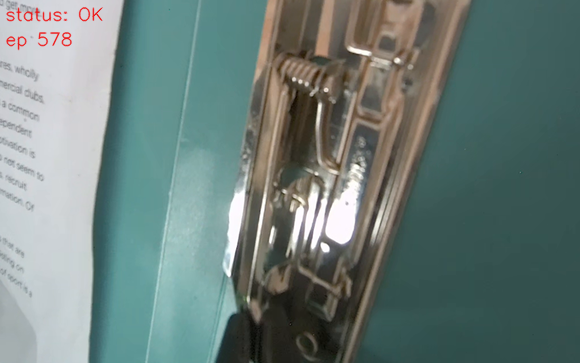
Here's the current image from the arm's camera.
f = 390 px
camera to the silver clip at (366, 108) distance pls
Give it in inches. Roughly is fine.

Roughly 3 in.

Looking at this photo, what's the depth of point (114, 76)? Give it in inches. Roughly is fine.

Roughly 4 in.

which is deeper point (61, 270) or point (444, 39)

Point (61, 270).

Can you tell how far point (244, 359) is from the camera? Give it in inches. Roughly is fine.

Roughly 3 in.

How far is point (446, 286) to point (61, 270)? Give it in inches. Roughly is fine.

Roughly 5 in.

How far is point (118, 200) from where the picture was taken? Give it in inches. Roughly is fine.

Roughly 4 in.

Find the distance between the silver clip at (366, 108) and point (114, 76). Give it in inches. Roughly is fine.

Roughly 3 in.

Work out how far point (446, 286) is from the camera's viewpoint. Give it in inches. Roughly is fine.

Roughly 3 in.

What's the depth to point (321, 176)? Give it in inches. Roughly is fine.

Roughly 3 in.

